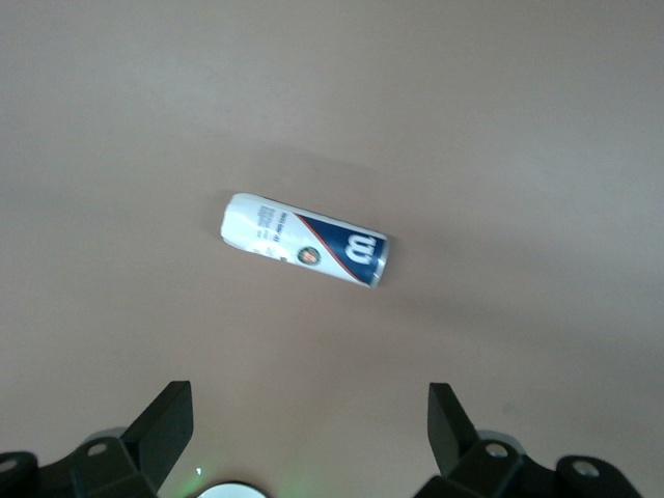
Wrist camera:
1. What's the spacing between the jaw tips and the can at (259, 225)?
1. 14 inches
2. 8 inches
3. 27 inches
1. 14 inches
